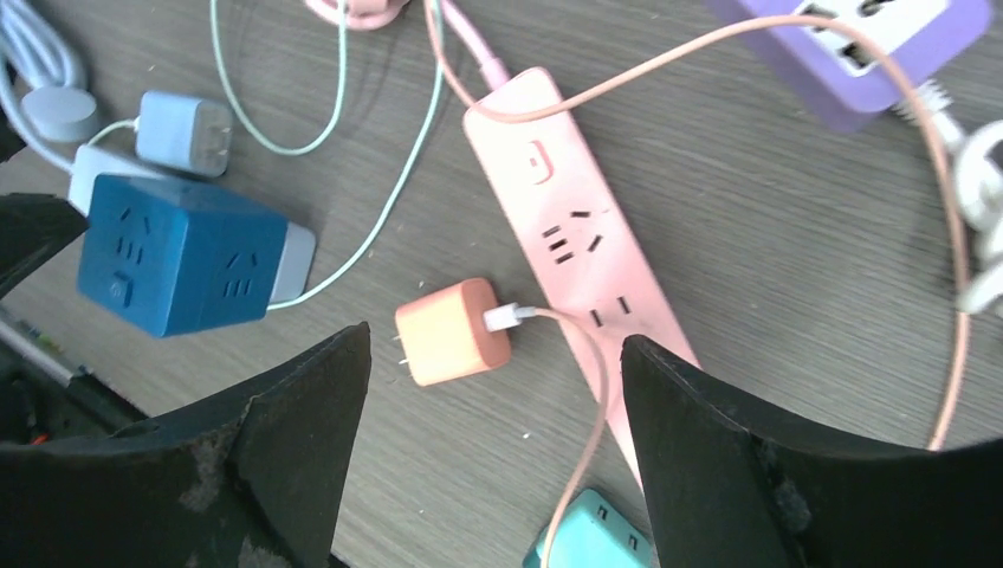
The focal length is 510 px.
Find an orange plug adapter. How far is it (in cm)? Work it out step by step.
Pixel: (454, 349)
Edges: (440, 291), (465, 375)
Apparent span = √((465 - 440)² + (375 - 291)²) = 88 px
True span ≈ 4.0 cm
Distance = focal length · true span / apparent span = 510 · 4.0 / 88 = 23.2 cm
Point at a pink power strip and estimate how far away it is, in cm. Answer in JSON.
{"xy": [537, 162], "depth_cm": 21.8}
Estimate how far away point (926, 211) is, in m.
0.198
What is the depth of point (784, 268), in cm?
21.5
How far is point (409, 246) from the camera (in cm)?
27.3
